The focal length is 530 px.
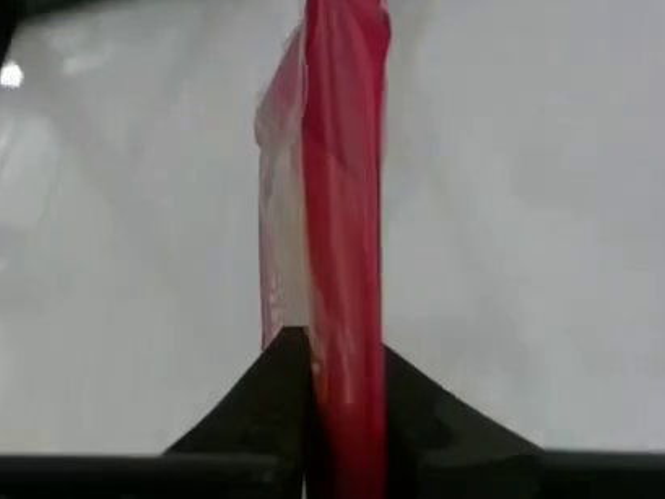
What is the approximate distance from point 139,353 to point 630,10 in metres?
0.34

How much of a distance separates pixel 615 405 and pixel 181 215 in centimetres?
23.0

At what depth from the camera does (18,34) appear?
44.9 centimetres

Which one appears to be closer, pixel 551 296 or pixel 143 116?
pixel 551 296

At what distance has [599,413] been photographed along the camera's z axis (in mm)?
220

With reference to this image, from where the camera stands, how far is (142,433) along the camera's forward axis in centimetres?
23.4

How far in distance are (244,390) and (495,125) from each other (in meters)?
0.27

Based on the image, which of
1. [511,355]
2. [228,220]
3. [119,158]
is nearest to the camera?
[511,355]

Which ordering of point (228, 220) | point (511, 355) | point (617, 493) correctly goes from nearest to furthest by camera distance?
1. point (617, 493)
2. point (511, 355)
3. point (228, 220)

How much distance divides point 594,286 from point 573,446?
7.2 centimetres

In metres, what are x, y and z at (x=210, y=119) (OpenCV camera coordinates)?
(-0.082, -0.087, 0.343)

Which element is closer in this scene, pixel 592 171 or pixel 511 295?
pixel 511 295

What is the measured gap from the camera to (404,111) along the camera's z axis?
0.32 m

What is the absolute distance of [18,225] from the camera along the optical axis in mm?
315

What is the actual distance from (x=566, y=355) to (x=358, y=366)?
18.6 cm

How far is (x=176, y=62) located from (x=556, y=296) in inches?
11.89

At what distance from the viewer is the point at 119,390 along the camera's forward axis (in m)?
0.25

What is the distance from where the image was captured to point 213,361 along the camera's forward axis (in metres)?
0.25

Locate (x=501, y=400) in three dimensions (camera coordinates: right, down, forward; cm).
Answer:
(6.8, 6.2, 22.6)

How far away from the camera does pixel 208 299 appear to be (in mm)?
268

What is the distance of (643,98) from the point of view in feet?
0.99

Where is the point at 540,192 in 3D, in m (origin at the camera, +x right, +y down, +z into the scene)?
(0.102, -0.028, 0.278)

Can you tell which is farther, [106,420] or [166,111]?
[166,111]
